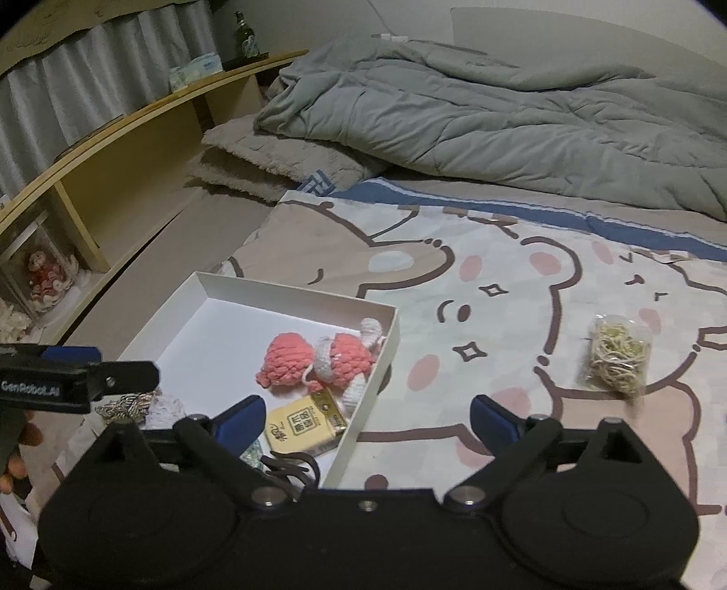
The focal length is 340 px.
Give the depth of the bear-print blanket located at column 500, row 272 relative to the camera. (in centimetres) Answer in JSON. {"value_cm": 41.6}
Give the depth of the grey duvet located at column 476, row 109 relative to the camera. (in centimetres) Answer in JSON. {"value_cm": 61.9}
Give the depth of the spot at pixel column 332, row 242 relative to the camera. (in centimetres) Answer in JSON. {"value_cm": 53.4}
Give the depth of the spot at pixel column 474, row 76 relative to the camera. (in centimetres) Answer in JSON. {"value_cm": 69.4}
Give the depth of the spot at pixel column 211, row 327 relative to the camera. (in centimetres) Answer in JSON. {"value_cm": 43.5}
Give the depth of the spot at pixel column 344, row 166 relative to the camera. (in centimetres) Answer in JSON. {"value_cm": 67.7}
